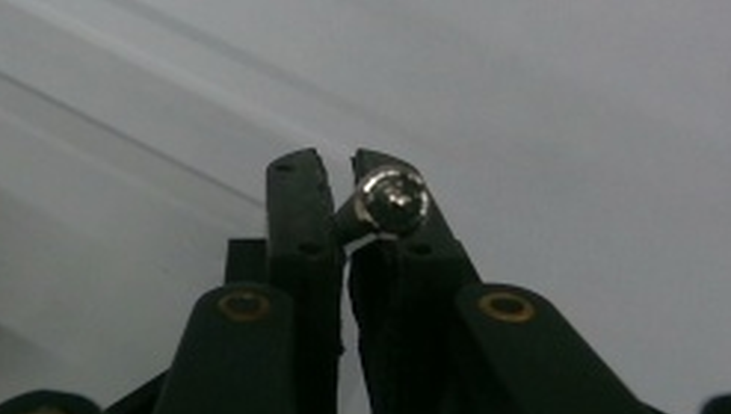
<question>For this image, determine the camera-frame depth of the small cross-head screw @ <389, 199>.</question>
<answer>8.7cm.</answer>
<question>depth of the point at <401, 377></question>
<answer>8.3cm.</answer>
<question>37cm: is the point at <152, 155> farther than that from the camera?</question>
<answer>No.</answer>
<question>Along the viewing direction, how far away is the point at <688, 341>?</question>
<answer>16.1cm.</answer>
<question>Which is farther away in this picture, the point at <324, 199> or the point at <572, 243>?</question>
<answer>The point at <572, 243>.</answer>
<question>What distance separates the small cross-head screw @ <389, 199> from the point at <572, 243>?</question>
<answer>8.8cm.</answer>
